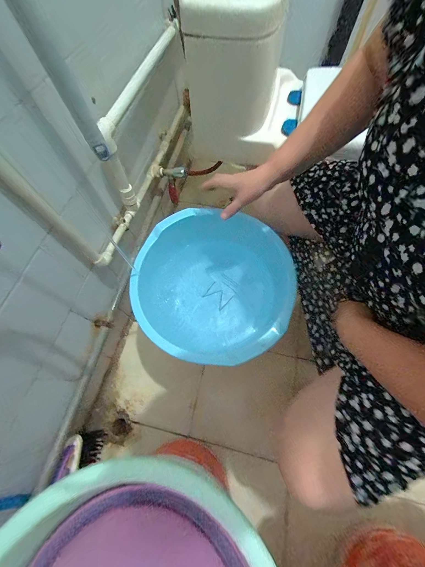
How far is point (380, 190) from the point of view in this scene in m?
0.227

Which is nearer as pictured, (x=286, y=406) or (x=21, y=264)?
(x=21, y=264)

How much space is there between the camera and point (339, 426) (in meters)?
0.292

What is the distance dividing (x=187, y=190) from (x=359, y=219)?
839mm

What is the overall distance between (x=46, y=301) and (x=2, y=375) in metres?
0.148

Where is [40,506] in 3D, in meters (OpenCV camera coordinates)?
(-0.193, 0.250, 0.243)

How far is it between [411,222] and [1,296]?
56.8 cm

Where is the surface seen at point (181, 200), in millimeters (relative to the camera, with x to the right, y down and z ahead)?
(-151, -401, 1049)

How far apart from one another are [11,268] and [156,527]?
1.410 feet

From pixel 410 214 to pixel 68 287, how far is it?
591mm

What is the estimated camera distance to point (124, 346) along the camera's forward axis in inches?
29.96

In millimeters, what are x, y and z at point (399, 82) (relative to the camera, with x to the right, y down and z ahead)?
(169, -182, 196)

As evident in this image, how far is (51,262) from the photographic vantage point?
437 millimetres

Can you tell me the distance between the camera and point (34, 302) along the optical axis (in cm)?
42.3

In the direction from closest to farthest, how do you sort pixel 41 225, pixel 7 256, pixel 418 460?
pixel 418 460 → pixel 7 256 → pixel 41 225

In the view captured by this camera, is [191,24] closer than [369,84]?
No

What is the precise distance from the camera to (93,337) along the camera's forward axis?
22.35 inches

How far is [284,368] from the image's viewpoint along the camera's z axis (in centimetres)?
72.1

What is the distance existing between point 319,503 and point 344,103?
0.544 meters

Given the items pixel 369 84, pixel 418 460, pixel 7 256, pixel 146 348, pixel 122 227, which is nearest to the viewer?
pixel 418 460

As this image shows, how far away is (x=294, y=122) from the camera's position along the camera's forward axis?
1.921 ft

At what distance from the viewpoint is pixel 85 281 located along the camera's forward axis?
1.768 ft

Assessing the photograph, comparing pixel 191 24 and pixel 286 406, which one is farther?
pixel 286 406
